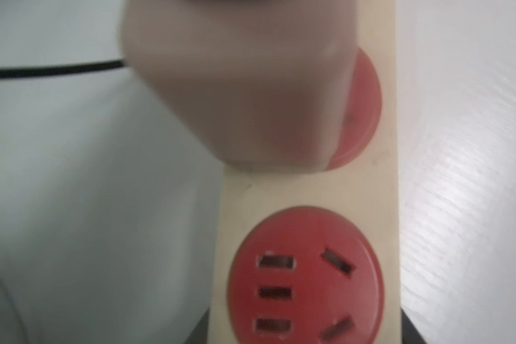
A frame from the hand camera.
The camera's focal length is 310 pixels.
From the wrist cam's point of view, where is the long cream-beige plastic power strip located at (290, 188) relative to the gripper's aim, horizontally and vertically? Answer: left: 0.3 centimeters, then up: 4.3 centimeters
